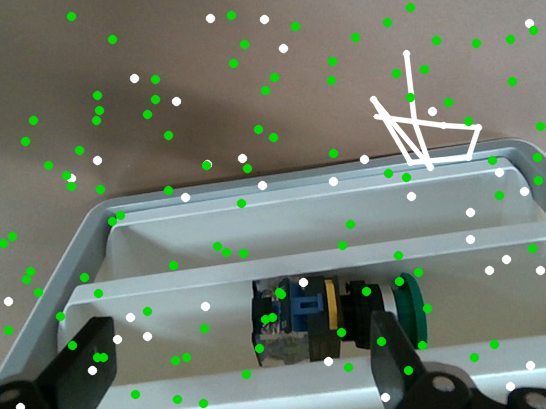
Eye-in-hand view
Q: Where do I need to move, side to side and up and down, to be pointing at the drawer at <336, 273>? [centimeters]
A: 4.0 cm to the right, then 0.5 cm up.
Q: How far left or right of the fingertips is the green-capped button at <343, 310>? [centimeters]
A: 4.2 cm to the right.
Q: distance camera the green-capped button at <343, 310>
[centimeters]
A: Around 19.6 cm.
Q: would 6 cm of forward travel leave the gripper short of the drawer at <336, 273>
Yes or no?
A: No.
